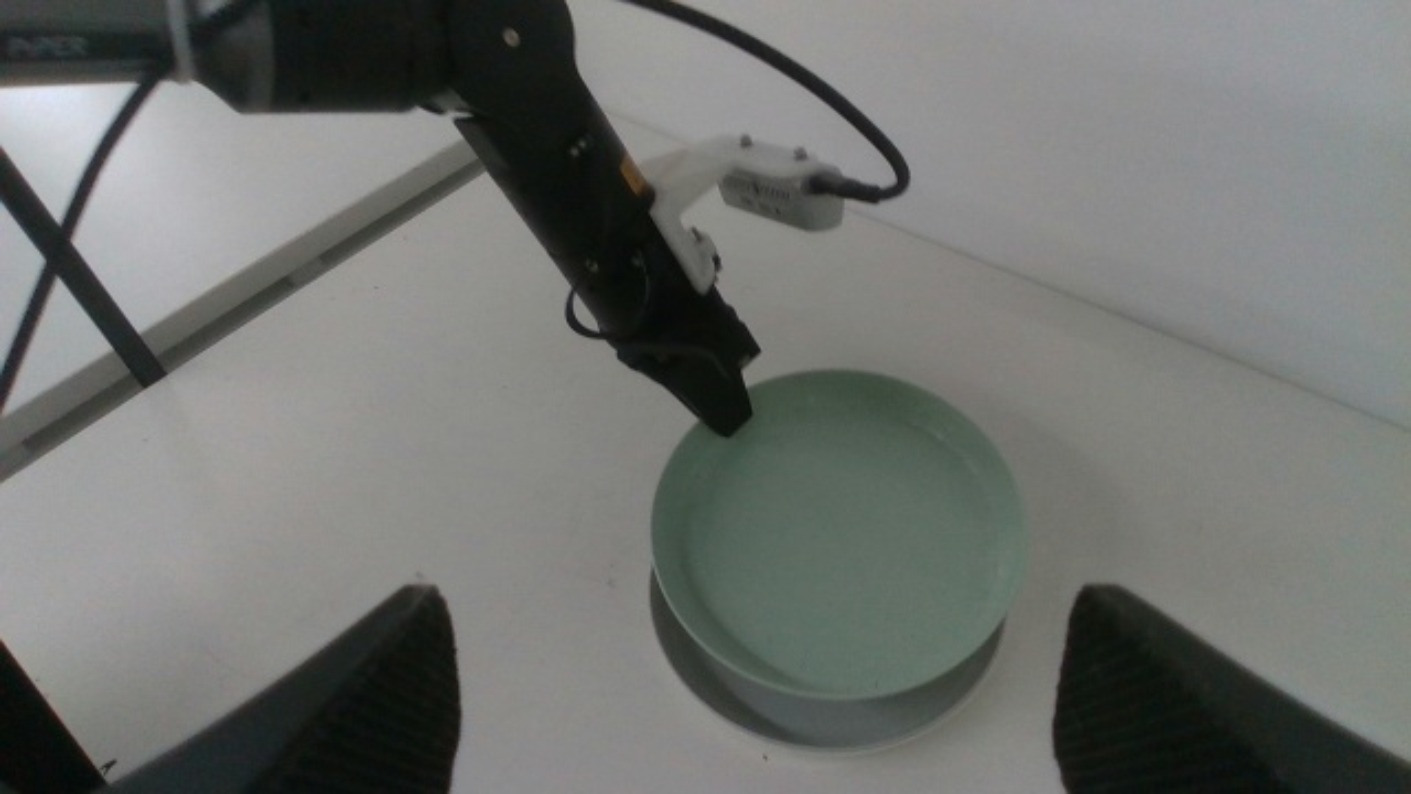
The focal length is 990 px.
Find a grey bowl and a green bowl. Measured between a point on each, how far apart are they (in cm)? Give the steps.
Grey bowl: at (739, 684), depth ≈ 49.9 cm
Green bowl: at (849, 530), depth ≈ 51.0 cm
Difference in the image plane ≈ 9.5 cm
Depth difference = 51.0 − 49.9 = 1.1 cm
Straight-line distance = √(difference in the image plane² + depth difference²) = √(9.5² + 1.1²) = 9.6 cm
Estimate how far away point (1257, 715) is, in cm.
8.6
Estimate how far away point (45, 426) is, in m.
0.698
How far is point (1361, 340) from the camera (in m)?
0.558
